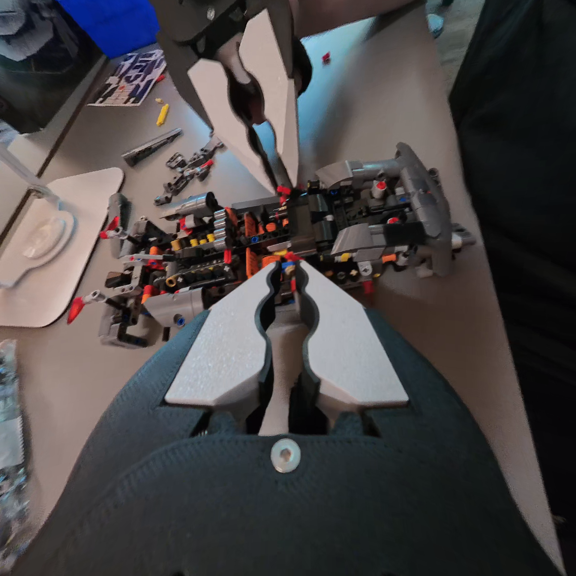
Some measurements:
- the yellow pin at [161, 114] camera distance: 355 millimeters
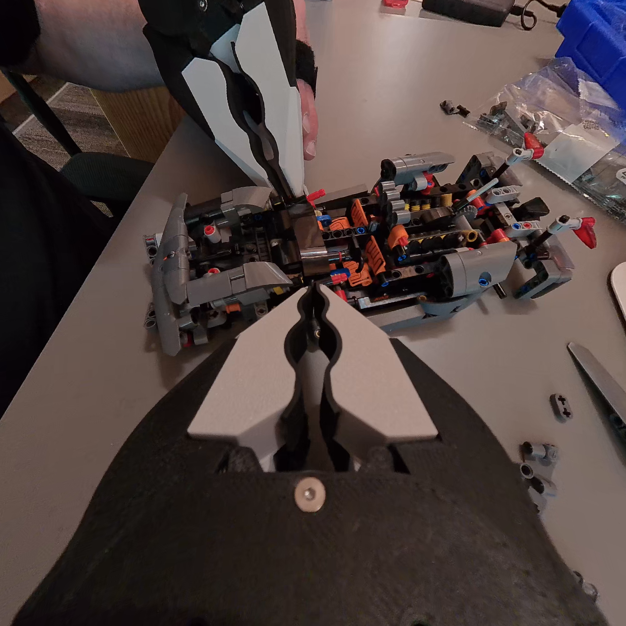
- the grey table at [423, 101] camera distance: 304 millimeters
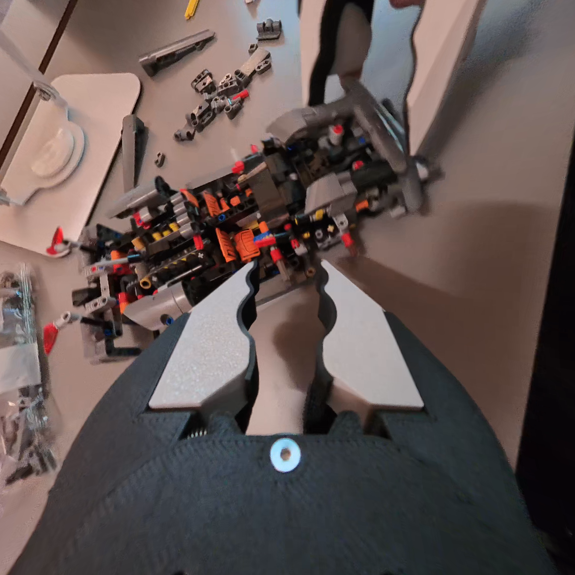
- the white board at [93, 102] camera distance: 286 millimeters
